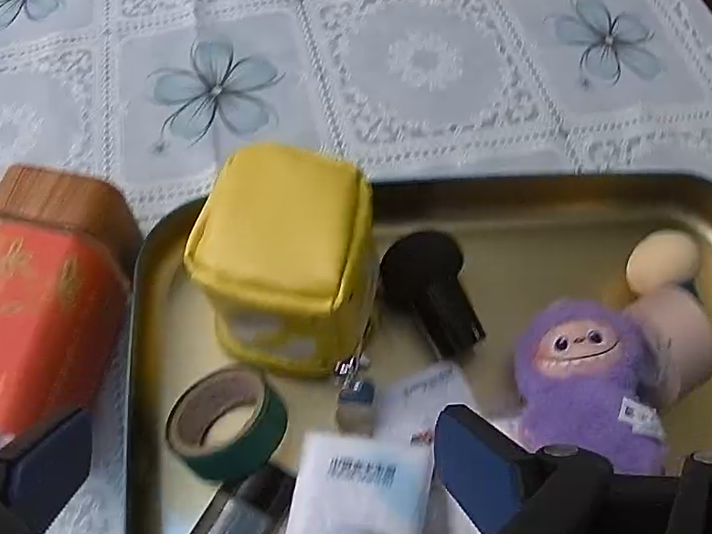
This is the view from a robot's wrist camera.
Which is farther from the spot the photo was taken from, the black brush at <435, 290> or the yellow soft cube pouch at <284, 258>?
That's the black brush.
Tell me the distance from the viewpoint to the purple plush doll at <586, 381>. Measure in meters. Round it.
Roughly 0.24 m from the viewpoint.
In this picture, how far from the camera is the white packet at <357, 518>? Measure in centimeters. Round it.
The camera is 24 cm from the white packet at <357, 518>.
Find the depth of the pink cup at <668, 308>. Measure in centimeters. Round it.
Looks like 26 cm.
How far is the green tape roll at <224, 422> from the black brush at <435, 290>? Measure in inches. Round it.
Approximately 4 in.
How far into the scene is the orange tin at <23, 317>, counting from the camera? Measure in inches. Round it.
I'd estimate 10 in.
